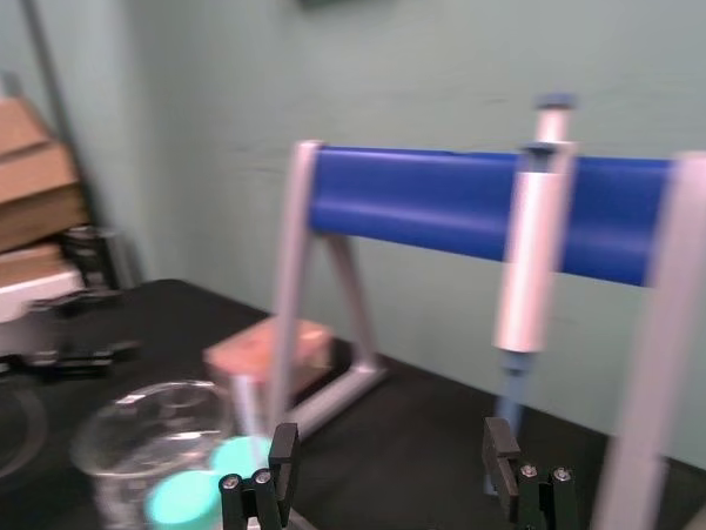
**Question:** Can you estimate how far pixel <320, 391> is from pixel <213, 254>?
A. 28.8 cm
B. 89.5 cm
C. 50.7 cm
**Answer:** B. 89.5 cm

**Question:** Estimate how far from the lens pixel <328, 524> is.
A. 76.6 cm
B. 35.4 cm
**Answer:** B. 35.4 cm

**Question:** What's the range from the camera to pixel <112, 9>?
A. 184.5 cm
B. 126.9 cm
**Answer:** B. 126.9 cm

**Question:** Tell me the distance between the camera and pixel <434, 449>.
A. 28.6 cm
B. 19.3 cm
C. 42.2 cm
**Answer:** C. 42.2 cm

